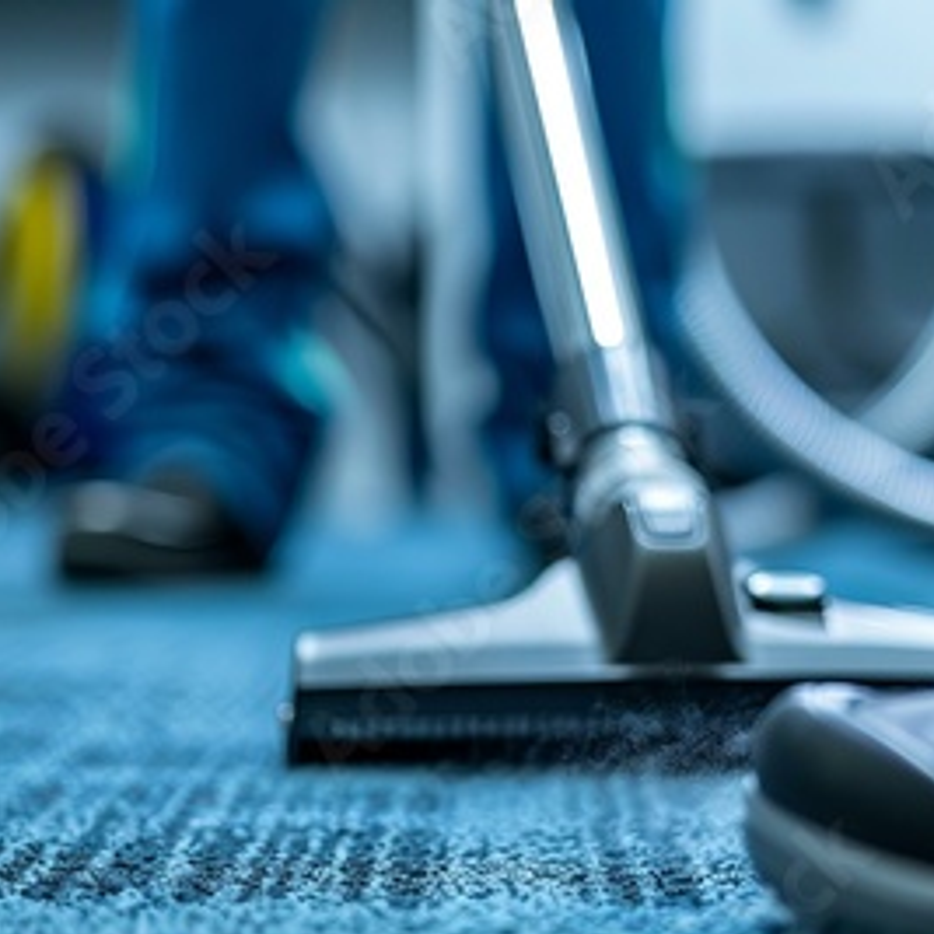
| the vacuum cleaner floor nozzle distance from lens | 1.36 m |
| the black leather shoe located at 152,533 distance from viewpoint | 2.05 m |
| lens-to-point at 208,257 distance | 2.00 m |
